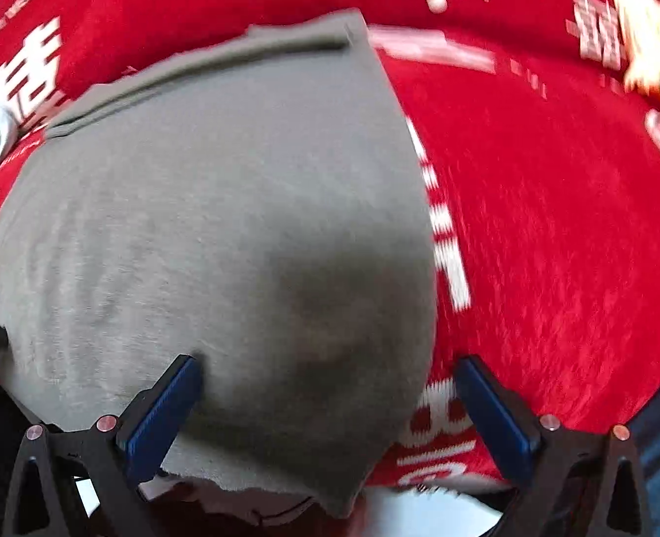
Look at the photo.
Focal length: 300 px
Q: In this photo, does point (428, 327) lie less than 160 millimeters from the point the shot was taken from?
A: yes
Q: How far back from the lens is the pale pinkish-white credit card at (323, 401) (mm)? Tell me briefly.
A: There isn't a pale pinkish-white credit card in this view.
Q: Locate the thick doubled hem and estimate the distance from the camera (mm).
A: (196, 69), 205 millimeters
